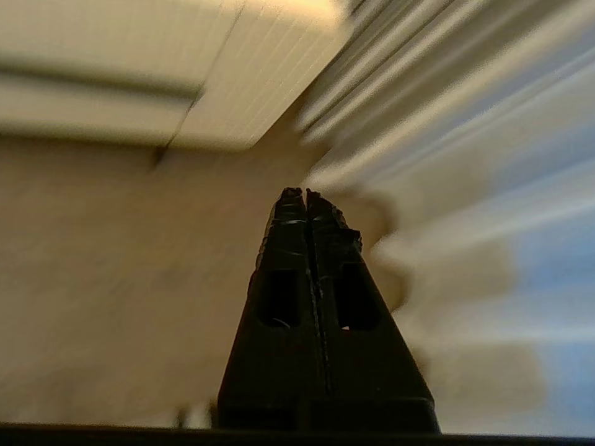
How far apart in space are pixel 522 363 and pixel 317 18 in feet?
2.42

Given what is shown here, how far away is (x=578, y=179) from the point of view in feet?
2.32

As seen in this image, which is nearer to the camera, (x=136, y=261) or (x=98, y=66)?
(x=98, y=66)

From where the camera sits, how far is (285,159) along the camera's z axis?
0.92m

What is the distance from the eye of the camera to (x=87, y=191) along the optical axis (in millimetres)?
686

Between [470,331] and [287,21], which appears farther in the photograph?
[470,331]

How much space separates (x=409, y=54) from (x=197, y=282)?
1.840ft

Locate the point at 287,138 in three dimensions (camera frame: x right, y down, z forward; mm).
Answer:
(-25, -200, 947)

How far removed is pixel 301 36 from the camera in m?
0.47

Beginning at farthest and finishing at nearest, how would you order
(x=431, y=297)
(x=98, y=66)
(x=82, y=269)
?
1. (x=431, y=297)
2. (x=82, y=269)
3. (x=98, y=66)

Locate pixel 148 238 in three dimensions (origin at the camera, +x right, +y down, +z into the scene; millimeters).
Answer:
(-273, 28, 711)

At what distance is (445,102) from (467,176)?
188 mm

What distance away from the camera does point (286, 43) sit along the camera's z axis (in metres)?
0.47

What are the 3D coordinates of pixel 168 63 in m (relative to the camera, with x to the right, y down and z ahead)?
(-0.153, -0.188, 0.459)

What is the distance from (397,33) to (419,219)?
1.312ft

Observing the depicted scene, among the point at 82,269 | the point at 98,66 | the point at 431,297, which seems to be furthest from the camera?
the point at 431,297

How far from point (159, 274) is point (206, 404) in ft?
0.78

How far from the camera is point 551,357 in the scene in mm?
765

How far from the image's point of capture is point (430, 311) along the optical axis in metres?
0.93

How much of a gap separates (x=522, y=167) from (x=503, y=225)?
0.368 feet

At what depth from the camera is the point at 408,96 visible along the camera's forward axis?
2.467 ft

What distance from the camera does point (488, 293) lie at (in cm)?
83.3

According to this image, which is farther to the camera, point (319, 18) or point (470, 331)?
point (470, 331)
